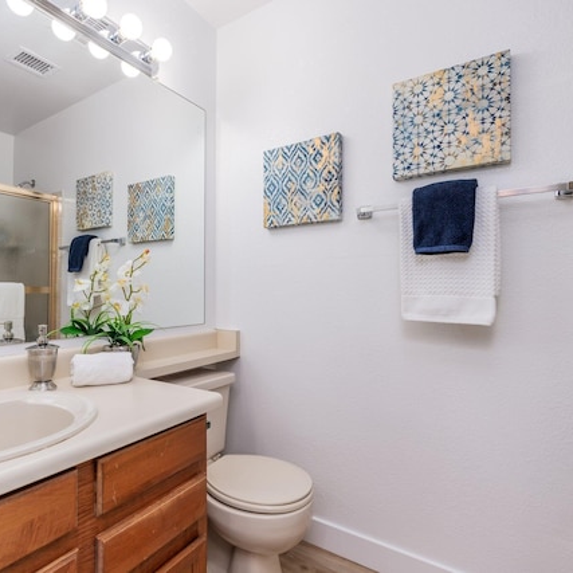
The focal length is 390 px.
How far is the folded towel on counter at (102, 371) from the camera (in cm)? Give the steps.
Edges: (70, 371), (134, 368)
Actual size ≈ 19.2 cm
Size in pixels = sqrt((134 - 70)^2 + (371 - 368)^2) = 64 px
Distance from the camera = focal length * actual size / size in pixels = 390 * 19.2 / 64 = 117.0 cm
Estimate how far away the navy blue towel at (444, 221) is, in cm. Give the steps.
Edges: (444, 181), (444, 254)
Actual size ≈ 23.5 cm
Size in pixels = 254 - 181 = 73 px
Distance from the camera = focal length * actual size / size in pixels = 390 * 23.5 / 73 = 125.5 cm
